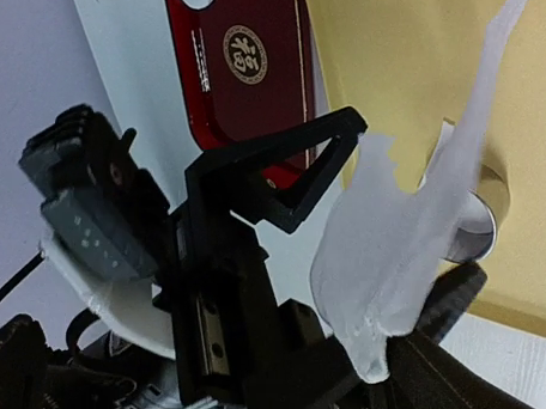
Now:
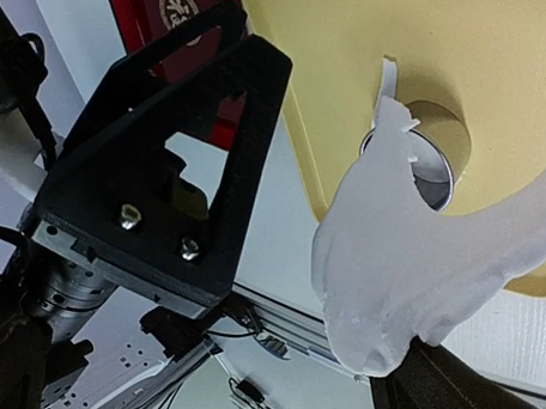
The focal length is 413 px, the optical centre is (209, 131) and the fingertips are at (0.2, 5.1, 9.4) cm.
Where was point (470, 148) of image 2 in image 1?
[509, 205]
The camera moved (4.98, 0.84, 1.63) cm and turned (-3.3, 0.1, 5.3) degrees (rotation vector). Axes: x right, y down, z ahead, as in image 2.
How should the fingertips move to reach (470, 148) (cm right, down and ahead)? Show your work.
In image 1: (509, 205)
Lens distortion: too large to triangulate
Depth by eye ~ 20.7 cm
Right of the camera ~ 15.1 cm
Down from the camera ~ 1.0 cm
From the fingertips = (right, down, depth) - fingertips = (15.1, 1.0, 20.7) - (0.2, 5.1, 9.4) = (14.9, -4.1, 11.3) cm
Would the fingertips close on that exact spot? no
